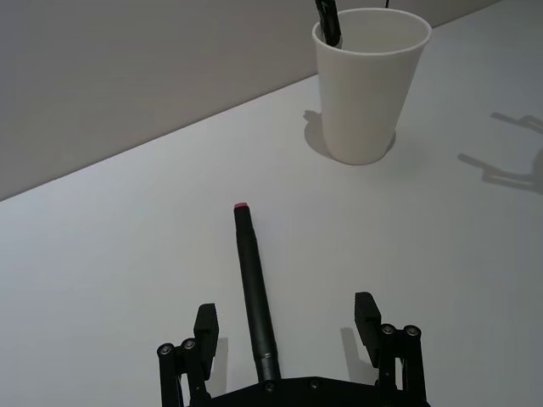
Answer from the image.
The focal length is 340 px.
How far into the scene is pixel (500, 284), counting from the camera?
9.2 in.

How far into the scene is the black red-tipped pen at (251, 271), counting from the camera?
9.2 in.

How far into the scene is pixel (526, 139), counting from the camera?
13.1 in.

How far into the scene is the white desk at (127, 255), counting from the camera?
10.3 in.

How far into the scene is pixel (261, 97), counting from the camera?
15.9 in.

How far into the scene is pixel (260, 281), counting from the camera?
9.2 in.

